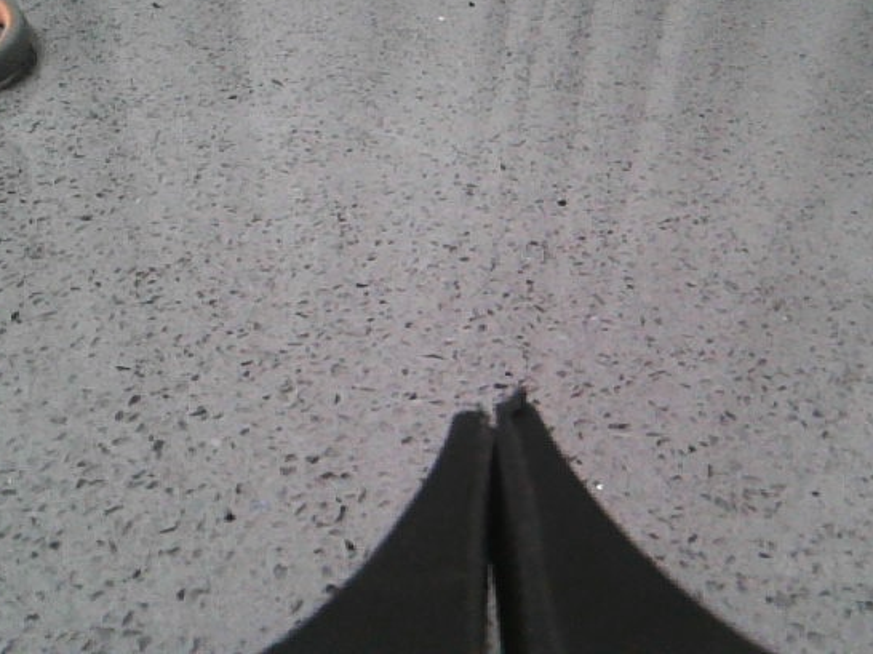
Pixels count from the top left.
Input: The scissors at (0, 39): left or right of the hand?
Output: My answer: left.
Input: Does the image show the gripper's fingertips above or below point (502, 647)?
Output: In the image, the gripper's fingertips are above point (502, 647).
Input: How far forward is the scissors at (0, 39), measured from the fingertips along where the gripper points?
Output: The scissors at (0, 39): 20.3 cm.
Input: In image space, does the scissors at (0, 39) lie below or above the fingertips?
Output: In the frame, the scissors at (0, 39) is above the fingertips.
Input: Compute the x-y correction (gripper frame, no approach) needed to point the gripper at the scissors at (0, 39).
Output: Move the gripper 18.0 cm left and 4.3 cm up.
